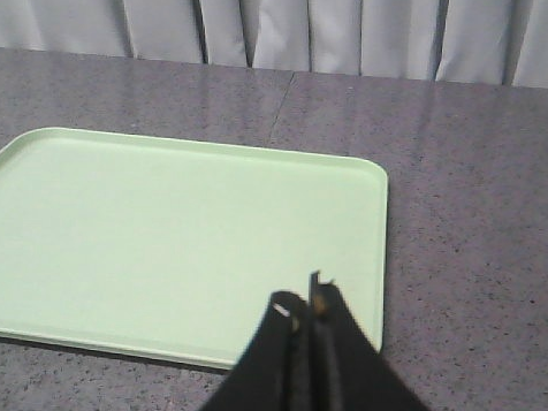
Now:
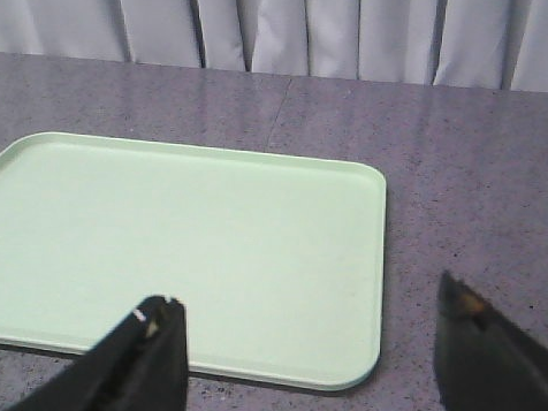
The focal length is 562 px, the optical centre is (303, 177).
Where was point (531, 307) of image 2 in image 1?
[532, 303]
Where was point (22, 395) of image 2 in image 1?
[26, 388]
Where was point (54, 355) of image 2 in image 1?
[58, 348]
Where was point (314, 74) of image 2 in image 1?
[316, 69]
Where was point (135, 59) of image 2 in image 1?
[136, 54]
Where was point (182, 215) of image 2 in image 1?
[184, 210]
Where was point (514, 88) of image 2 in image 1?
[515, 84]
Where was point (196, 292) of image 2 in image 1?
[198, 287]
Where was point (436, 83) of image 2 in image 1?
[438, 79]
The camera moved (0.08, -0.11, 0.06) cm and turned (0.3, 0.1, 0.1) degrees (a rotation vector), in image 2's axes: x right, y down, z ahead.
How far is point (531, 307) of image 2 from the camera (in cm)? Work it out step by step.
Match in image 1: (532, 303)
Lens distortion: small
Without the rotation = (532, 303) rotated by (-0.3, -0.1, -0.1) degrees = (531, 306)
Disparity in y = 306 − 307 = -1 px, too small to triangulate
Depth ≈ 40.8 cm
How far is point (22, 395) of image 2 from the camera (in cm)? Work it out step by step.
Match in image 1: (26, 388)
Lens distortion: small
Without the rotation = (26, 388) rotated by (-0.3, -0.1, -0.1) degrees = (25, 392)
Disparity in x = 25 − 22 = 3 px, too small to triangulate
Depth ≈ 34.4 cm
